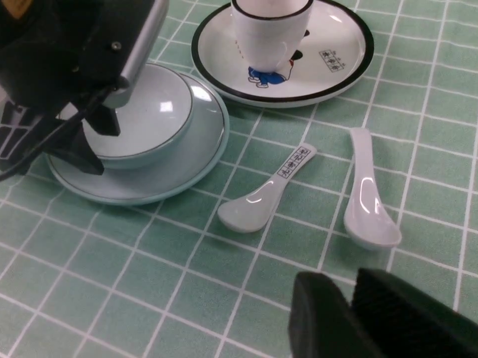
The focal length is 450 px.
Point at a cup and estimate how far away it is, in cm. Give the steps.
Position in the image: (268, 20)
Edges: (236, 36), (303, 36)
Apparent size = 303 - 236 = 67 px
Real size ~ 6.5 cm
Depth = focal length * real size / apparent size = 450 * 6.5 / 67 = 43.7 cm
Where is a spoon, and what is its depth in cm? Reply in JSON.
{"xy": [244, 213], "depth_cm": 37.5}
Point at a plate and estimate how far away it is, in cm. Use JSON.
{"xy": [330, 61], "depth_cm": 48.7}
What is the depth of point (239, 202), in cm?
38.4
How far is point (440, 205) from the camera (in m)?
0.377
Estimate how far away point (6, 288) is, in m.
0.377
